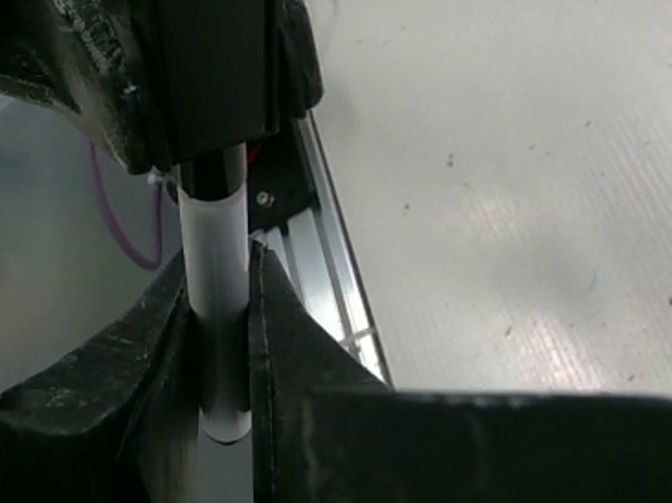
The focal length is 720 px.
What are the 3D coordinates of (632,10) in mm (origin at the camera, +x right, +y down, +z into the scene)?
(171, -140, 425)

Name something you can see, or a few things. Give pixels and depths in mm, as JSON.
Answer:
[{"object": "white pen", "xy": [217, 268], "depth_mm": 105}]

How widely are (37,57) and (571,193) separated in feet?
1.193

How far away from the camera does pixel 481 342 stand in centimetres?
42.3

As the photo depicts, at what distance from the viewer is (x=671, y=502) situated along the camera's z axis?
0.114 ft

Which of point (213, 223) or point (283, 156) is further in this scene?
point (283, 156)

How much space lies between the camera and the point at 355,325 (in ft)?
1.544

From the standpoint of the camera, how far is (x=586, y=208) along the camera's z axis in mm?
410

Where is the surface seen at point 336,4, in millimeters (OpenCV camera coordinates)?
(1, -198, 565)

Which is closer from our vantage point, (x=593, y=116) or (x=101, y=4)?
(x=101, y=4)

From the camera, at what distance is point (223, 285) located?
10.8 cm

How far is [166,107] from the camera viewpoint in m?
0.073

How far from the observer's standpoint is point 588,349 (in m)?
0.391

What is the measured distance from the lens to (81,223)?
674 millimetres

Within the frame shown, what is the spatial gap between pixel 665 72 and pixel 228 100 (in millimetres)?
389

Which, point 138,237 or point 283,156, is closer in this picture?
point 283,156

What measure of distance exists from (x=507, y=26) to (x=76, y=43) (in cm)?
44.0

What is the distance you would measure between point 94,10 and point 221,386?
0.069 m
